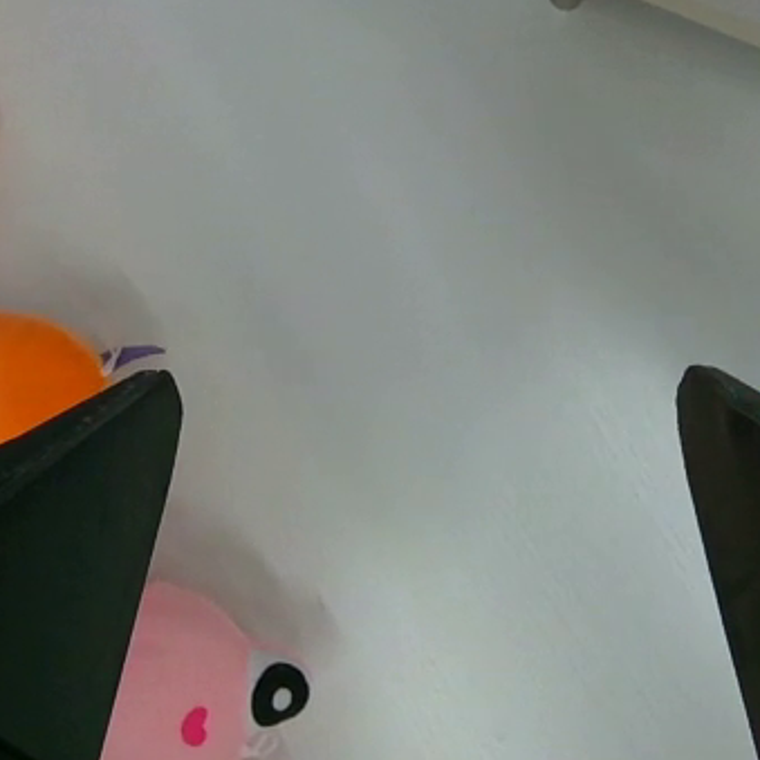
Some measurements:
Operator: If only the pink plush can be moved, which way, left or right, should it go in the camera image to line up with the gripper?
Robot: right
Operator: Which side of the gripper, from the camera's view, would a correct description put the pink plush on, left or right?
Robot: left
